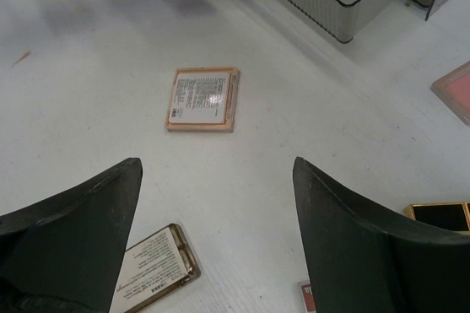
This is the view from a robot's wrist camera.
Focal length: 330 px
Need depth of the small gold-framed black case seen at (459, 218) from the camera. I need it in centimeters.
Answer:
Around 23.7 centimeters.
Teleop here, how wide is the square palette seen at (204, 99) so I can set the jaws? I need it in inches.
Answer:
About 2.8 inches.
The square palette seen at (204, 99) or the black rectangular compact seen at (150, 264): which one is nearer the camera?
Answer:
That's the black rectangular compact.
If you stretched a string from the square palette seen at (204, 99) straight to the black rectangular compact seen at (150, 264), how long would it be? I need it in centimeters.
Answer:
About 16.4 centimeters, straight-line.
